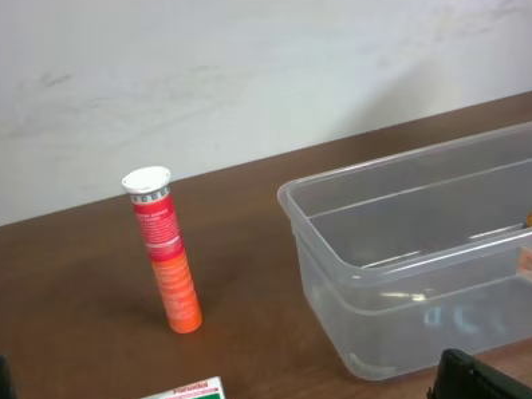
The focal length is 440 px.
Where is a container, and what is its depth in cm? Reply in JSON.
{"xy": [412, 233], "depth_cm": 38.5}
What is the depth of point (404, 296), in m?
0.246
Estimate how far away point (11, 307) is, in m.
0.435
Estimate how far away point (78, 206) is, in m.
0.620
